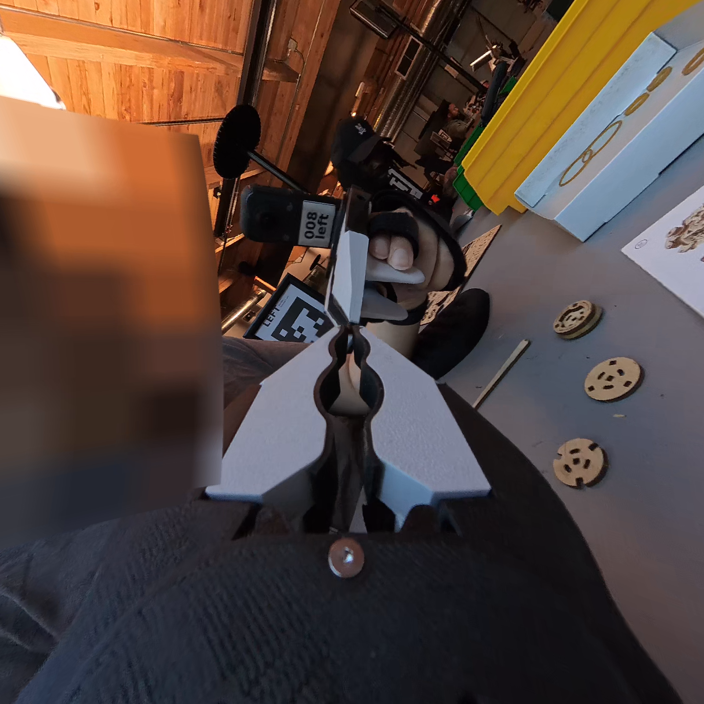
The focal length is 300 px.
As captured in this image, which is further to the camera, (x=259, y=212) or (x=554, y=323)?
(x=259, y=212)

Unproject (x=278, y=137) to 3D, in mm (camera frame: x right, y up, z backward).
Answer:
(-1174, 3405, -4692)

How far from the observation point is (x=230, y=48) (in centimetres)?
323.3

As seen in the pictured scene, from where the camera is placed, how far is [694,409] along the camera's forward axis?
4.59 inches

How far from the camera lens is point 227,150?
5.421ft

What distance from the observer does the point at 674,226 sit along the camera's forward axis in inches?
6.90

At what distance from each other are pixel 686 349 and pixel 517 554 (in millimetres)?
147

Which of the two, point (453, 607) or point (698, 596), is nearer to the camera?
point (453, 607)

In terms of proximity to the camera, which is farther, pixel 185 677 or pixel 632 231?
pixel 632 231

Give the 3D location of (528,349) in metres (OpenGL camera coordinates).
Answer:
(0.138, 0.002, -0.231)

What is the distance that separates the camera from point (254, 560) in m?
0.050

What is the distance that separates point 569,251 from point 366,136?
5.327 ft

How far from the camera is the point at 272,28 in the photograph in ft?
9.776

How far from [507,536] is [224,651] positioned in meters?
0.050

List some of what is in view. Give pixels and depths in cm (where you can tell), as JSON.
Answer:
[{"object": "white box", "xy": [617, 153]}, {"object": "thin stick", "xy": [501, 371], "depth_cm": 23.9}]

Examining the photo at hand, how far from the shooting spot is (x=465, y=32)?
4.911 m

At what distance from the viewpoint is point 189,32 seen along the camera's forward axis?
273.3 cm

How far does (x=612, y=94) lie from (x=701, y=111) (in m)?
0.183
